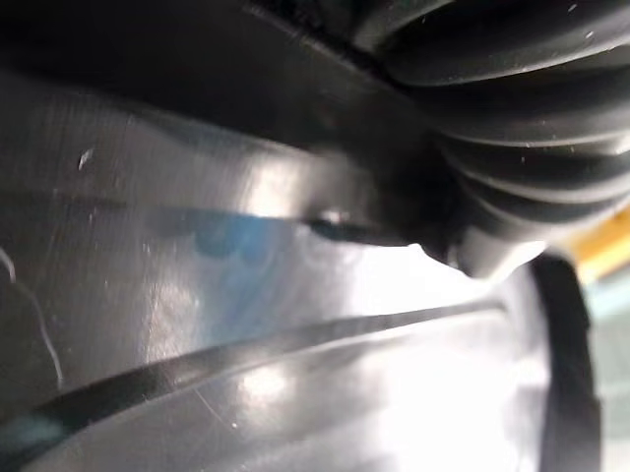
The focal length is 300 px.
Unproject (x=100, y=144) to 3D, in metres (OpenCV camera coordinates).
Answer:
(-0.052, -0.024, 0.069)

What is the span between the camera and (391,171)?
4.12 inches

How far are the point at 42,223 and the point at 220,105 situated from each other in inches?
1.92

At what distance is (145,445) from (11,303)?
0.047 meters

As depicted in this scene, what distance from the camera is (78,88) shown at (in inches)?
2.56

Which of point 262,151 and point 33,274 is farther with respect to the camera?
point 262,151

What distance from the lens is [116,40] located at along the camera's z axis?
6.4 cm

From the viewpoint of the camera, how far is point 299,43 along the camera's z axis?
0.068 meters

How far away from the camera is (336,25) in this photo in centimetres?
6.3

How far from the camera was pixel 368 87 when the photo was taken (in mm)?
79

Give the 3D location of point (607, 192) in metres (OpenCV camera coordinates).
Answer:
(0.070, -0.013, 0.073)

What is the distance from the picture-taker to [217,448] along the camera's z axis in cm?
8.8

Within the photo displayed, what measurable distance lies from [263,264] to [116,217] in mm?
40

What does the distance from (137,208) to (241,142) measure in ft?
0.108

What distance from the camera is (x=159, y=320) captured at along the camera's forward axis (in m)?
0.081

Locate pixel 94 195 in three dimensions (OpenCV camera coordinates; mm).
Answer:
(-54, -12, 70)

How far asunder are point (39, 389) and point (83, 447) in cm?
1.7

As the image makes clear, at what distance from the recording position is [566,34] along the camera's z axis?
0.044m
